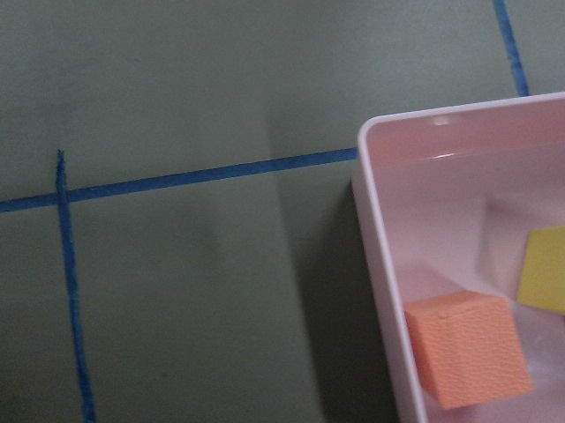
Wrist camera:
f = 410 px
> What's the as-the-crow-flies distance from the orange block at 468,348 to the surface at 362,43?
approximately 258 millimeters
> Judging by depth only, is the surface at 132,78 nearer to the viewer than the orange block at 468,348?
no
> From where this photo was taken, how far away is the surface at 362,43?
approximately 357 millimeters
> Which sits closer to the camera, the surface at 531,64 or the surface at 437,121, in this frame?
the surface at 437,121
> Depth reading at the surface at 440,79?
approximately 353 millimeters
